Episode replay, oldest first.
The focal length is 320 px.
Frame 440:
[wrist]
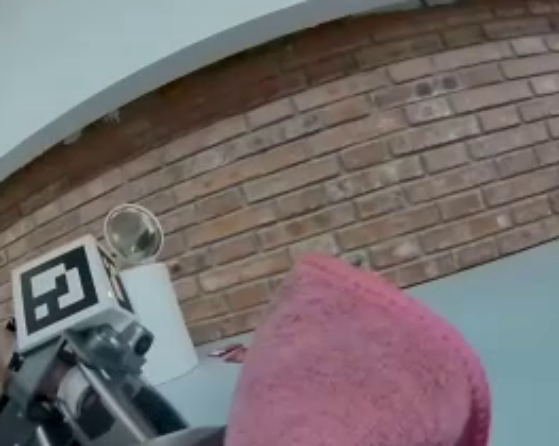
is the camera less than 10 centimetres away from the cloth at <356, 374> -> Yes.
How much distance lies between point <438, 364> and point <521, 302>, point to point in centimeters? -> 42.4
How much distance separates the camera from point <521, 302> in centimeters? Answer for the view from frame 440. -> 38.2
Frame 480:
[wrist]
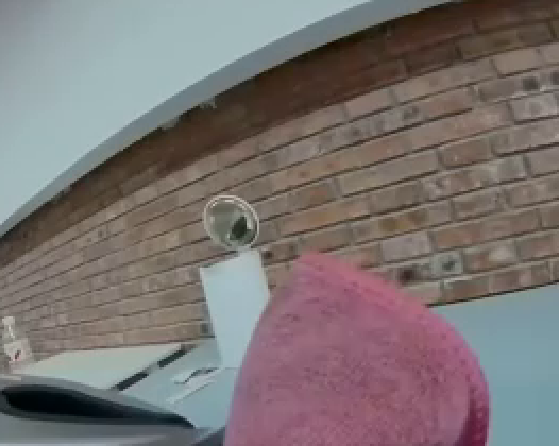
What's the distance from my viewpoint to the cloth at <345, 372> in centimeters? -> 8.2
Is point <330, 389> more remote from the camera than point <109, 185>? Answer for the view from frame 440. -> No.
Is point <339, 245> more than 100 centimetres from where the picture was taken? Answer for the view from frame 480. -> No.
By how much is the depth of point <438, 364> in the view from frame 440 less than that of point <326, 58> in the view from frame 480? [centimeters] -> 69.0
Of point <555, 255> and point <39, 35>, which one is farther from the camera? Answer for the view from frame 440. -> point <39, 35>
